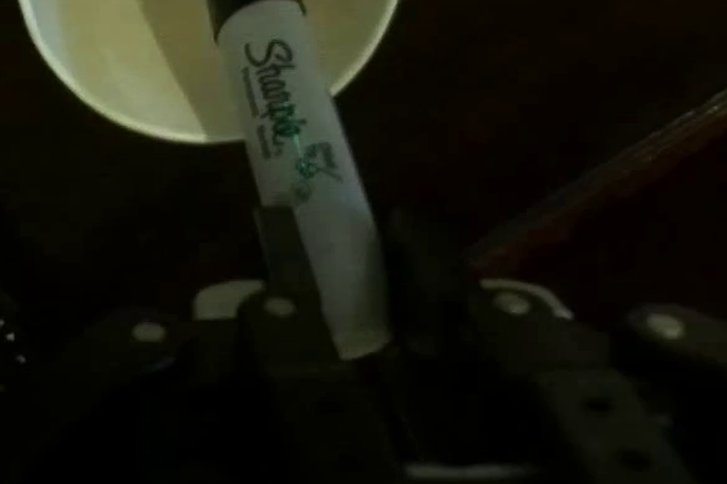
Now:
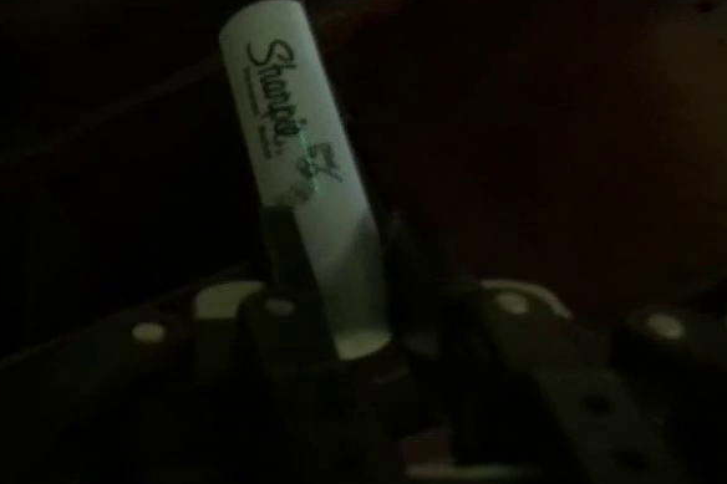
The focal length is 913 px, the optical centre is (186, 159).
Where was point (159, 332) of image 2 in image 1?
on the gripper
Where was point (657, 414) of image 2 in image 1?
on the gripper
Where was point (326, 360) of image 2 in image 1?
on the gripper
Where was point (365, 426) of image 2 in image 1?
on the gripper
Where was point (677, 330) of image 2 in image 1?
on the gripper
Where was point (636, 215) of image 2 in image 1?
out of view
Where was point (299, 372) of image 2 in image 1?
on the gripper
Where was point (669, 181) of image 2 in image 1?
out of view
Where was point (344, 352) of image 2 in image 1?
on the gripper
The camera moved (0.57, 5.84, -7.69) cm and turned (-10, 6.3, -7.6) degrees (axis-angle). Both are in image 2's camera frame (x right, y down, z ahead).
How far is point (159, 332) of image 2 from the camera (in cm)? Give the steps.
In image 1: it moves with the camera, so can't triangulate
Depth ~ 12.0 cm
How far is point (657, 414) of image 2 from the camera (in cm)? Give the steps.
In image 1: it moves with the camera, so can't triangulate
Depth ~ 11.6 cm
